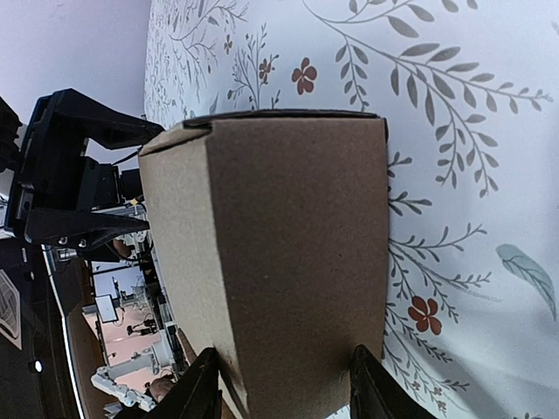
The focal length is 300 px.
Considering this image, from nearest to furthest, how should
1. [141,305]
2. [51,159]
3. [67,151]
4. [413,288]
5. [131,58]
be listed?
[413,288] < [51,159] < [67,151] < [131,58] < [141,305]

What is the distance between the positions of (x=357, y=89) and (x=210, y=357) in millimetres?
102

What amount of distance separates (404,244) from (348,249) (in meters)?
0.022

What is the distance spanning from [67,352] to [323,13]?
4801 mm

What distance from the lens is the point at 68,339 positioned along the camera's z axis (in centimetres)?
325.3

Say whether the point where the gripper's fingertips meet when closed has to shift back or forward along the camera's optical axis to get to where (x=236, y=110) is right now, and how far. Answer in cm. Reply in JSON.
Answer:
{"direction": "forward", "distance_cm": 8.9}

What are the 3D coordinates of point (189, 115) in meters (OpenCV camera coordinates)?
(-0.091, -0.092, 0.278)

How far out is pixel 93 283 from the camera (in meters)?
3.219

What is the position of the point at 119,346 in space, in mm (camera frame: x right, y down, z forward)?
(-2144, 1845, 3256)

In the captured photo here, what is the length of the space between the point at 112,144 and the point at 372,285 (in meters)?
0.207

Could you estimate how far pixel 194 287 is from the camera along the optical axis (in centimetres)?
9.1

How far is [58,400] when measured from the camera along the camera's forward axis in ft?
8.648

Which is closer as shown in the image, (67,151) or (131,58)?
(67,151)

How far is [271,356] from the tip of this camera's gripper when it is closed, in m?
0.023

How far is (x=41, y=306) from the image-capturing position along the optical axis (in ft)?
10.162

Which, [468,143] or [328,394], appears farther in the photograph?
[328,394]

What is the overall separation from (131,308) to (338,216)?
4.207 m

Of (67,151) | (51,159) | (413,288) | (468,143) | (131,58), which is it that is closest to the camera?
(468,143)

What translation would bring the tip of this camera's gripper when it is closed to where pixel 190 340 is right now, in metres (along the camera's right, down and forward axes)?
(-0.044, 0.009, 0.033)

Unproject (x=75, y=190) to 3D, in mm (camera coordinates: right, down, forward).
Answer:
(-155, -13, 188)

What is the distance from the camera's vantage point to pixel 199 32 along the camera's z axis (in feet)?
0.741

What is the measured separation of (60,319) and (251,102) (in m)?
4.751

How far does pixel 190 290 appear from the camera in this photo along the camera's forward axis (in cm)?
9.7

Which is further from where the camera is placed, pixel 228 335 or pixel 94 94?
pixel 94 94

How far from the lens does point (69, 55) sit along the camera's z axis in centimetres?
47.7

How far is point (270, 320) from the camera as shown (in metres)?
0.072

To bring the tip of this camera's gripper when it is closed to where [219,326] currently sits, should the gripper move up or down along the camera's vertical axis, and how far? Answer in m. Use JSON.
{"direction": "up", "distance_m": 0.021}
